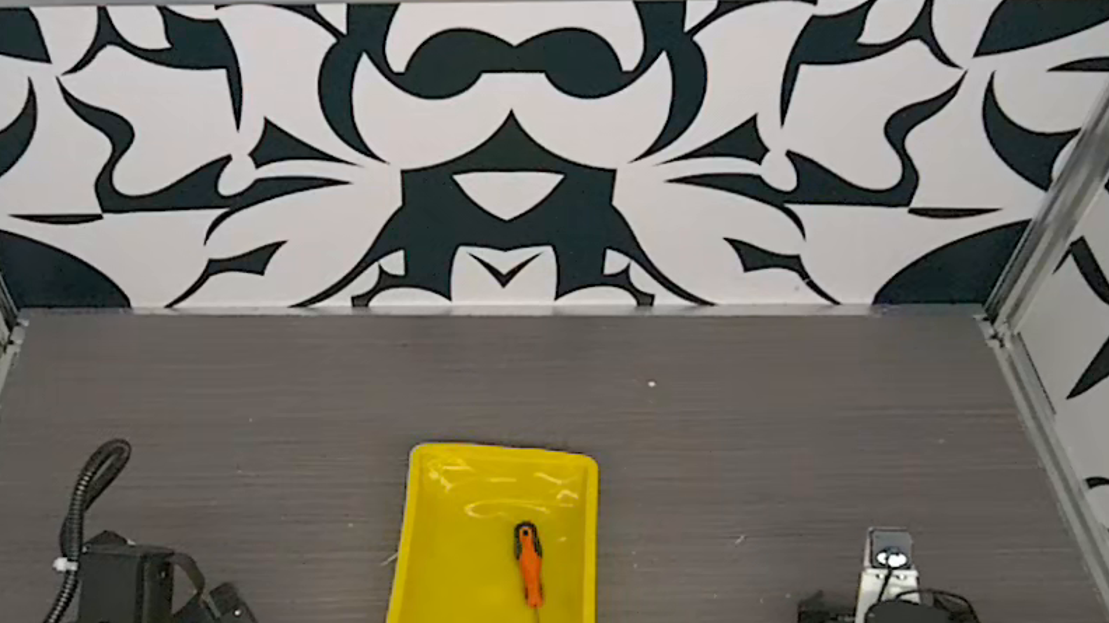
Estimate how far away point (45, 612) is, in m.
0.688
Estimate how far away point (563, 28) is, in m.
1.022
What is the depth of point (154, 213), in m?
1.182
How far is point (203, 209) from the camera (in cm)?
117.7
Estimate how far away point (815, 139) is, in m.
1.118
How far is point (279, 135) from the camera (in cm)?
110.1
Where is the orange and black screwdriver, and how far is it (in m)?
(527, 542), 1.009 m
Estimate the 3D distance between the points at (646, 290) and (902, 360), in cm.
30.6
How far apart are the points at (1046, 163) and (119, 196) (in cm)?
100.0
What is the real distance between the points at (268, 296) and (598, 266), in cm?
39.4
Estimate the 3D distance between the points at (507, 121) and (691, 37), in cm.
19.7
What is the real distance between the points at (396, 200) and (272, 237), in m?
0.152
